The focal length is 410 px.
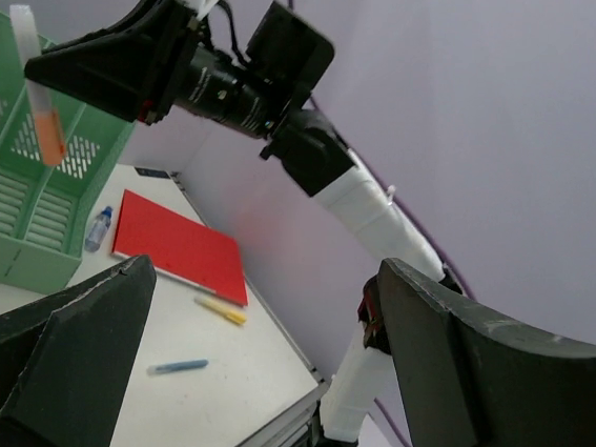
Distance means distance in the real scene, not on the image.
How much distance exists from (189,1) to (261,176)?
0.763 meters

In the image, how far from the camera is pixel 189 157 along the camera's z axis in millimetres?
1178

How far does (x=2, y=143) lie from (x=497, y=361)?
33.87 inches

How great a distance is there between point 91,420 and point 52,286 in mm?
610

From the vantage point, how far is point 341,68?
955 mm

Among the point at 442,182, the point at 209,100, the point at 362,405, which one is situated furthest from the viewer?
the point at 442,182

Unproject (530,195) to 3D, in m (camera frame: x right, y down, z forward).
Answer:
(0.427, -0.053, 0.774)

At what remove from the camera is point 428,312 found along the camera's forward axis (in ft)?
0.333

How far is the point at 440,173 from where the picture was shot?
33.63 inches

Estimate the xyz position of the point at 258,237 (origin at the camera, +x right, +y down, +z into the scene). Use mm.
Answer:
(-105, 35, 1076)

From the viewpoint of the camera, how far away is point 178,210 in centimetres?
104.1

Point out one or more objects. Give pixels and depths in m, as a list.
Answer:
- highlighter [47, 130]: 0.309 m
- yellow pen [222, 311]: 0.866 m
- small bottle [98, 229]: 0.757 m

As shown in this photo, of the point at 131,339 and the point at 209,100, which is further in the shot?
the point at 209,100

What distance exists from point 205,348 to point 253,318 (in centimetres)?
17.9

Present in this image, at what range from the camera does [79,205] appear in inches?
30.80

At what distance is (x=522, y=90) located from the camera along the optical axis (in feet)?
2.540

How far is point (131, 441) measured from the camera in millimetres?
556

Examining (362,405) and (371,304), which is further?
(362,405)
